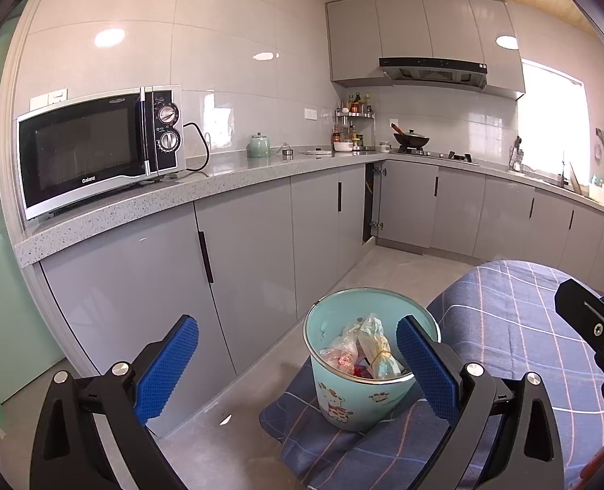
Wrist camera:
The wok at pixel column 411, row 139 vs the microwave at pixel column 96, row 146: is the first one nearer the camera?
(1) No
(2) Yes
1
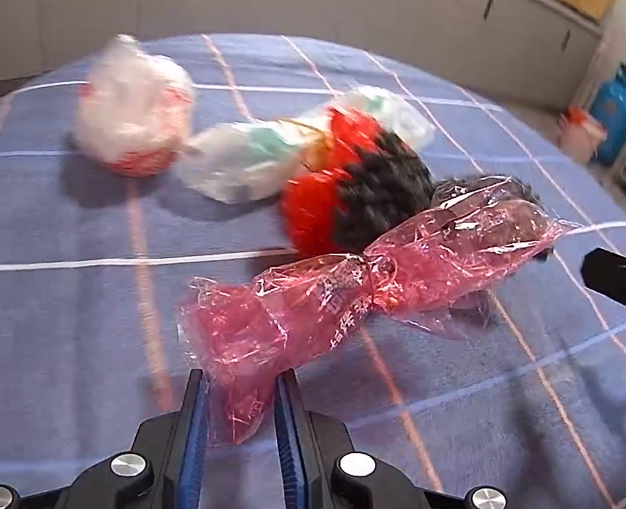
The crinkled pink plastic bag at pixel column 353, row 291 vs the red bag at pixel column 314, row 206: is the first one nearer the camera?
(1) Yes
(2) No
1
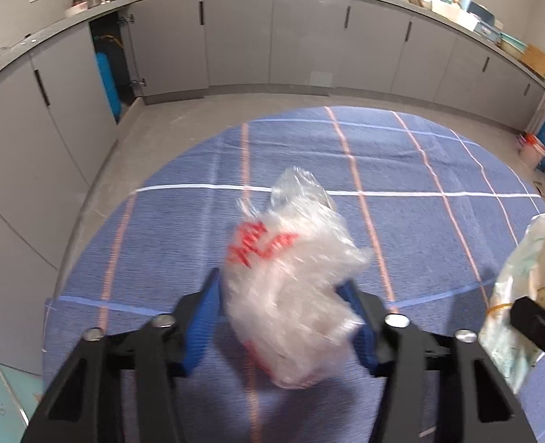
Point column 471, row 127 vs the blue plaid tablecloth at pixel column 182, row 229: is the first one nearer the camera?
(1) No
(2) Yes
1
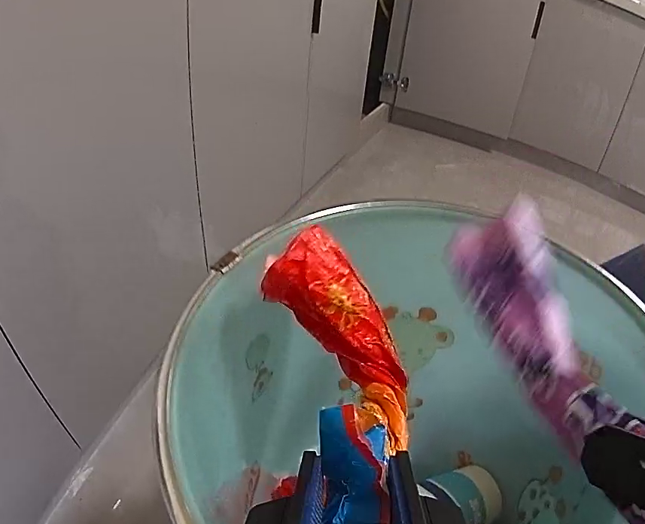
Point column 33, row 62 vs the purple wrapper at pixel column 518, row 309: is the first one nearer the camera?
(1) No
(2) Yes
1
